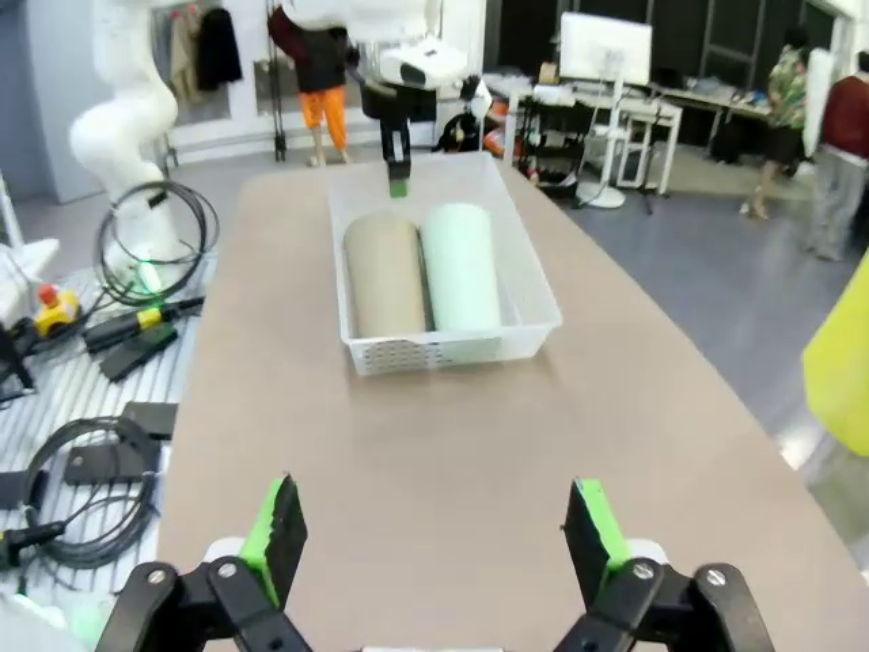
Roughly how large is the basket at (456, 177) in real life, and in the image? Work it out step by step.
True size ≈ 21.3 cm
Edges: (337, 272), (534, 250)
Apparent size = √((534 − 337)² + (272 − 250)²) = 198 px
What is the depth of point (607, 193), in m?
3.119
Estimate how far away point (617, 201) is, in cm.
304.2
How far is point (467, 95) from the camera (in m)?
0.511
